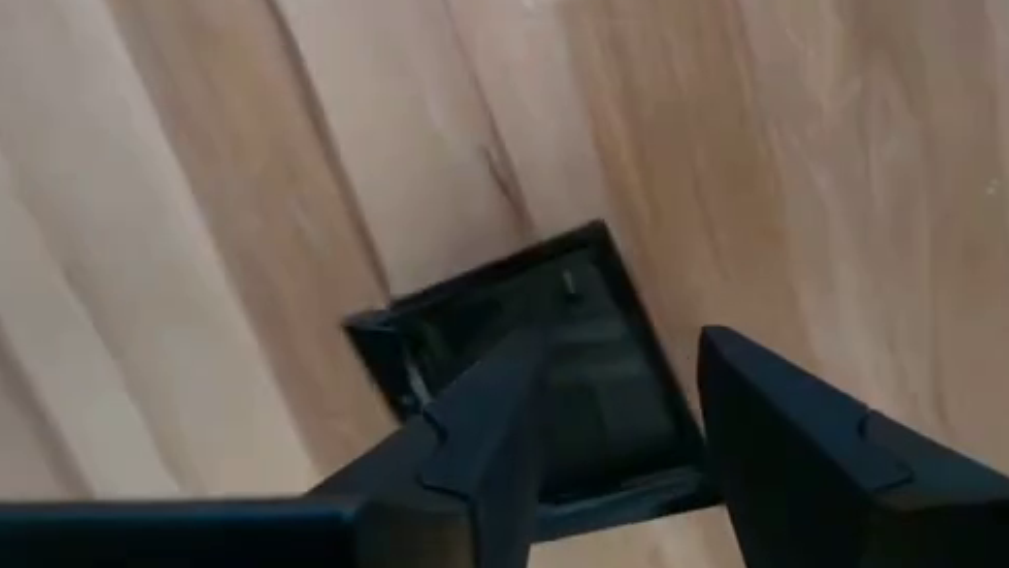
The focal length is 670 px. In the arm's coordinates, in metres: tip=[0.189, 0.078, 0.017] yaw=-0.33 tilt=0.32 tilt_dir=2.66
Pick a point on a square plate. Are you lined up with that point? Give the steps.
Square plate: at (607, 360)
Spot straight below the gripper: (664, 280)
Error right in the picture ≈ -0.009 m
Error up in the picture ≈ -0.016 m
Picture right, in the arm's axes = (cos(yaw), sin(yaw)) = (cos(-0.33), sin(-0.33)) = (0.946, -0.324)
Picture up, in the arm's axes = (-sin(yaw), cos(yaw)) = (0.324, 0.946)
Move = error right × picture right + error up × picture up = -0.009 × (0.946, -0.324) + (-0.016) × (0.324, 0.946) = (-0.014, -0.012) m
New position = tip + move = (0.189, 0.078) + (-0.014, -0.012) = (0.175, 0.066) m
Distance to move = √((-0.014)² + (-0.012)²) = 0.018 m
Lined up (within 0.02 m)? 0.018 < 0.02, so yes
